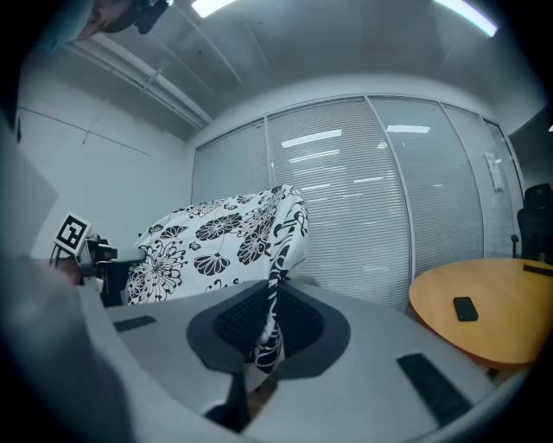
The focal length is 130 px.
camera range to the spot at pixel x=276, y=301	8.9 centimetres
